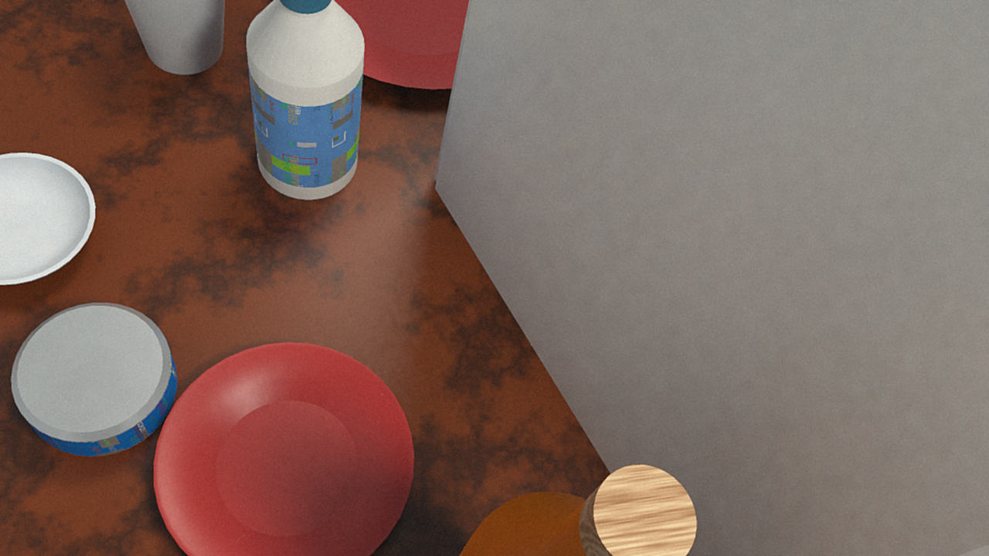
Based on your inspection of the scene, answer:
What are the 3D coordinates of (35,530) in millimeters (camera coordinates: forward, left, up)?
(515, 253, -139)

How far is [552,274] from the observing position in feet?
1.792

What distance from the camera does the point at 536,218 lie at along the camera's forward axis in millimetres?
536

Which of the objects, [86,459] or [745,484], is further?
[86,459]

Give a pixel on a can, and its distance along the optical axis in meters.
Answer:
[95,379], 0.524 meters

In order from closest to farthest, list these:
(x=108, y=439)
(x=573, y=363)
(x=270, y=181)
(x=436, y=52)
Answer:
(x=108, y=439)
(x=573, y=363)
(x=270, y=181)
(x=436, y=52)

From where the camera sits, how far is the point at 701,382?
17.58 inches

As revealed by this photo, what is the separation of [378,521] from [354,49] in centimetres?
27.4

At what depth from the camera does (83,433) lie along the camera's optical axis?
50.9cm

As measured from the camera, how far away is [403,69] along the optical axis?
2.263 ft

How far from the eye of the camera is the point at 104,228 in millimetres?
606

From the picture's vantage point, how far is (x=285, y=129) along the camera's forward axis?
57.3cm

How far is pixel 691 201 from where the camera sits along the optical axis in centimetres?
39.7

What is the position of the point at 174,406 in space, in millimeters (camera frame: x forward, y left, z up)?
(541, 185, -74)

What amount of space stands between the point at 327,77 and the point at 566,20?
170mm

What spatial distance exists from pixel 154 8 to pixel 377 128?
0.168m

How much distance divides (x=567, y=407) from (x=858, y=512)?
24.4 cm

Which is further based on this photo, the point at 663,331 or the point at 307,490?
the point at 307,490
